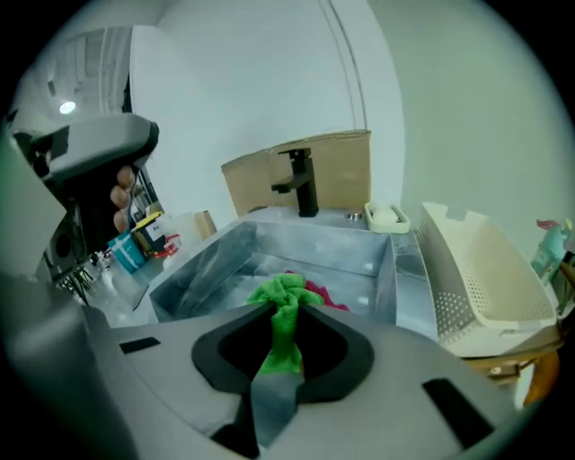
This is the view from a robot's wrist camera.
Roughly how much farther back than pixel (343, 172) is pixel (233, 269) in meters?
0.073

Is pixel (264, 143) more distant from the camera than 0.3 m? True or false?
True

How distant is pixel (199, 154) from the green towel located at (283, 292) in meters?
0.881

Find a sink. Give the pixel, then the depth in meters.
(400, 270), 0.160 m

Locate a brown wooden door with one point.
No brown wooden door in this image

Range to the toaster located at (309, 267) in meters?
Not in view

